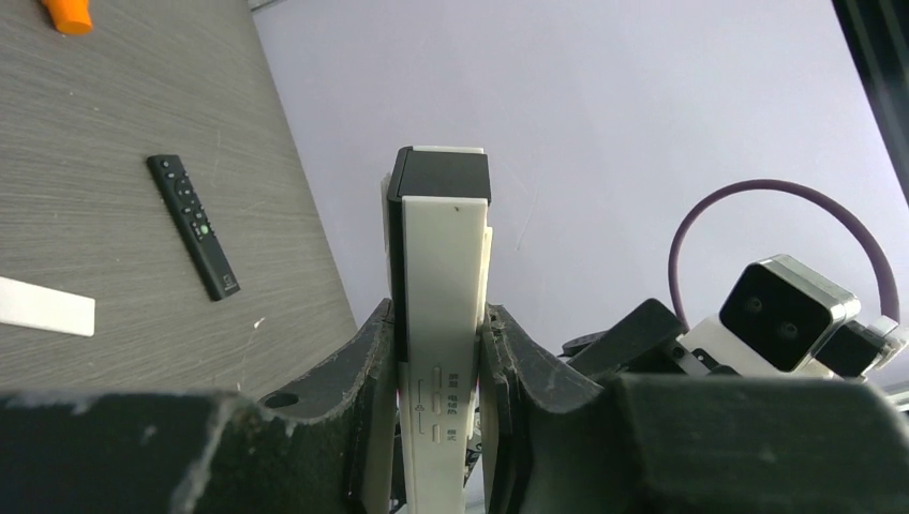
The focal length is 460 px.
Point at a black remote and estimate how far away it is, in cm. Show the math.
Position in the image: (175, 186)
Opposite edges: (160, 155), (227, 295)
Size in pixels = sqrt((227 - 160)^2 + (295 - 155)^2) = 155 px
Real size: about 14.9 cm
Depth = focal length * real size / size in pixels = 460 * 14.9 / 155 = 44.2 cm
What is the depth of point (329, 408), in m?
0.068
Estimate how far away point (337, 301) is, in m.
0.764
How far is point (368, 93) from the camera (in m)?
0.836
